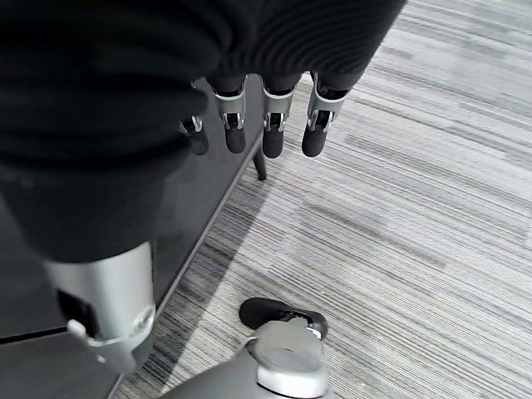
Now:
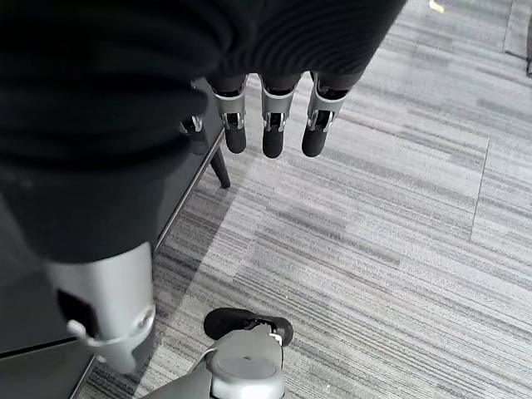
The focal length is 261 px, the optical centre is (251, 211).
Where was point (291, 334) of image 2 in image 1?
[326, 329]
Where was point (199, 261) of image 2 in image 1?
[234, 251]
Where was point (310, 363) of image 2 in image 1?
[345, 360]
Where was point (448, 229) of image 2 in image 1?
[500, 233]
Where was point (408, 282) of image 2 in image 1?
[453, 286]
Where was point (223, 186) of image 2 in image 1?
[260, 178]
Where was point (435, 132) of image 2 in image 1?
[490, 128]
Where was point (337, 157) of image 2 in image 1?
[379, 152]
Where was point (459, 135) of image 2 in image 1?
[515, 133]
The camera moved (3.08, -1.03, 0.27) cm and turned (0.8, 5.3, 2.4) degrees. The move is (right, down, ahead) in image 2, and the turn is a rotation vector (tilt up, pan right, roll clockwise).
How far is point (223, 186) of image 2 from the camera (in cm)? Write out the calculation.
Same point in image 1: (260, 178)
Lens distortion: small
With the camera's turn undone = (260, 178) rotated by (-0.8, -5.3, -2.4) degrees = (235, 182)
Disparity in x = 235 - 223 = 12 px
Pixels from centre = 235 - 251 = -16 px
Depth = (focal length · move right - pixels from centre · move ahead) / disparity = (261 · 3.08 - (-16) · 0.27) / 12 = (803.88 - (-4.32)) / 12 = 808.2 / 12 = 67.4 cm
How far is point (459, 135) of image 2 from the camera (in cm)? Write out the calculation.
Same point in image 1: (515, 133)
Lens distortion: small
With the camera's turn undone = (515, 133) rotated by (-0.8, -5.3, -2.4) degrees = (466, 134)
Disparity in x = 466 - 459 = 7 px, too small to triangulate
Depth by eye ≈ 69.2 cm
